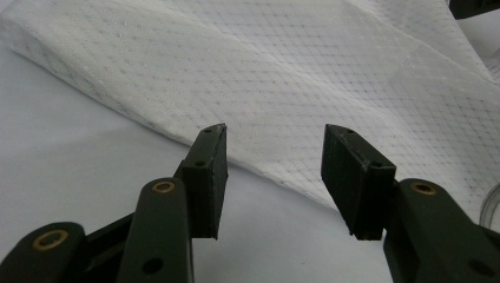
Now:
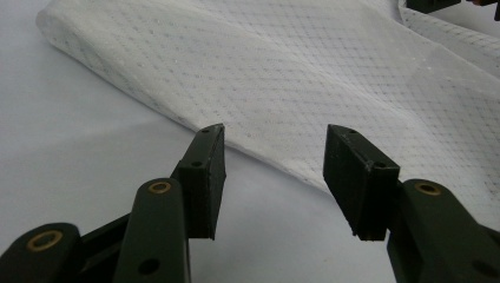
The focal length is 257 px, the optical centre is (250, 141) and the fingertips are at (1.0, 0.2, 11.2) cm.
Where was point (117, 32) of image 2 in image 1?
[80, 36]
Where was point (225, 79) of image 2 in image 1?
[198, 82]
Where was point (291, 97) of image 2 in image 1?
[267, 98]
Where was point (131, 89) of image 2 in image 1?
[98, 94]
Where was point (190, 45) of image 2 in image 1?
[160, 48]
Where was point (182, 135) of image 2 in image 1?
[153, 140]
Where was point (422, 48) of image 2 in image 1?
[405, 46]
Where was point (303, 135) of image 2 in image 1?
[279, 136]
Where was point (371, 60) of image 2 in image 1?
[352, 58]
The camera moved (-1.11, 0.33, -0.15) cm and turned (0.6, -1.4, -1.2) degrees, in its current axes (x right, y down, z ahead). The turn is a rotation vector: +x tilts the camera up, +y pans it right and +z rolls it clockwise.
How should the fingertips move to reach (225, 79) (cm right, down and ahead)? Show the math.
In image 1: (198, 82)
Lens distortion: small
Corrected for the turn = (198, 82) rotated by (-0.6, 1.4, 1.2) degrees = (206, 84)
Parallax in x = 206 - 225 = -19 px
Pixels from centre = 206 - 250 = -44 px
Depth = (focal length * move right - pixels from centre * move ahead) / parallax = (257 * (-1.11) - (-44) * (-0.15)) / (-19) = (-285.27 - 6.6) / (-19) = -291.87 / (-19) = 15.4 cm
Right of the camera = (x - centre x) * depth / focal length = (225 - 250) * 15.4 / 257 = -1.5 cm
Down from the camera = (y - centre y) * depth / focal length = (79 - 141) * 15.4 / 257 = -3.7 cm
From the fingertips = (right, down, depth) - fingertips = (-1.5, -3.7, 15.4) - (1.0, 0.2, 11.2) = (-2.5, -3.9, 4.2) cm
Between the fingers? no
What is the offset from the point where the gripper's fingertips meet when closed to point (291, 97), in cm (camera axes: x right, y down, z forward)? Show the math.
In image 1: (267, 98)
Lens distortion: small
Corrected for the turn = (267, 98) rotated by (-0.6, 1.4, 1.2) degrees = (274, 101)
Parallax in x = 274 - 291 = -17 px
Pixels from centre = 274 - 250 = 24 px
Depth = (focal length * move right - pixels from centre * move ahead) / parallax = (257 * (-1.11) - 24 * (-0.15)) / (-17) = (-285.27 - (-3.6)) / (-17) = -281.67 / (-17) = 16.6 cm
Right of the camera = (x - centre x) * depth / focal length = (291 - 250) * 16.6 / 257 = 2.6 cm
Down from the camera = (y - centre y) * depth / focal length = (97 - 141) * 16.6 / 257 = -2.8 cm
From the fingertips = (right, down, depth) - fingertips = (2.6, -2.8, 16.6) - (1.0, 0.2, 11.2) = (1.6, -3.0, 5.4) cm
Between the fingers? no
